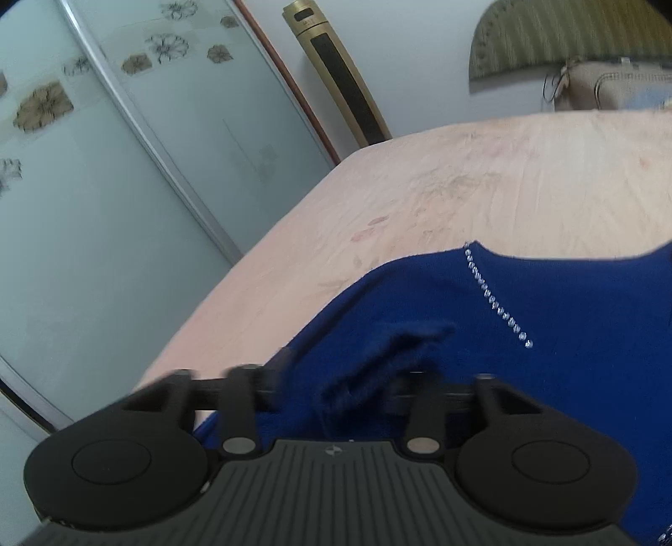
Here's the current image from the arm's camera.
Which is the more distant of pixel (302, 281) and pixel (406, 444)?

Farther: pixel (302, 281)

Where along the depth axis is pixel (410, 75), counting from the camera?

Somewhere near 106.2 cm.

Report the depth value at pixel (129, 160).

It's 68.0 cm away.

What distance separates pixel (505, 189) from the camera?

Its depth is about 31.3 cm.

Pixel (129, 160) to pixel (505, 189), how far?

Just about 86.8 cm.

